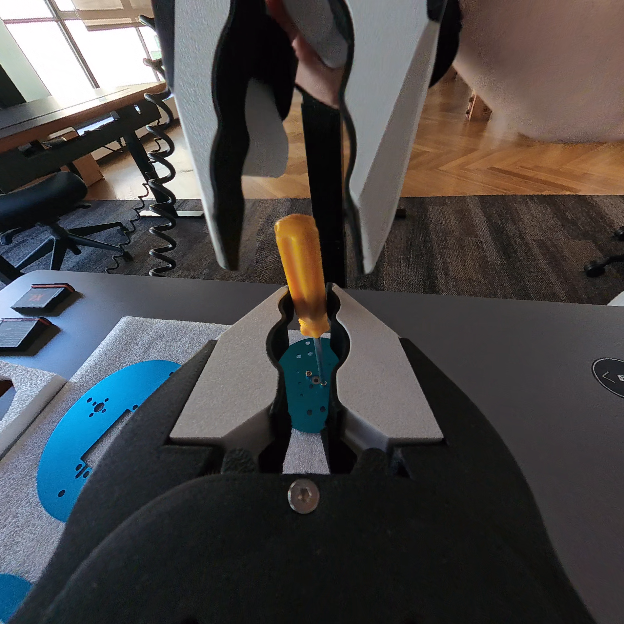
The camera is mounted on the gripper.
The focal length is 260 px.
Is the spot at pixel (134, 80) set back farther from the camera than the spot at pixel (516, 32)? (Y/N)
Y
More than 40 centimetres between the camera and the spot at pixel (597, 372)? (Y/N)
N
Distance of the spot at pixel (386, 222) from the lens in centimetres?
It's 8.2 centimetres away.
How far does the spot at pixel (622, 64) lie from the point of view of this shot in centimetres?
I'd estimate 15.8 centimetres.
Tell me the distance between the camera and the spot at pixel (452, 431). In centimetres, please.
Maybe 6.5 centimetres.
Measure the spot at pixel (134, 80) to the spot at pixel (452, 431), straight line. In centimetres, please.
My estimate is 549.5 centimetres.
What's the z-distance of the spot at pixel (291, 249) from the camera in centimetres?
About 9.8 centimetres.
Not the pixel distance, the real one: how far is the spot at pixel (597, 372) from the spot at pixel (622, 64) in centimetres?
Approximately 20.0 centimetres.
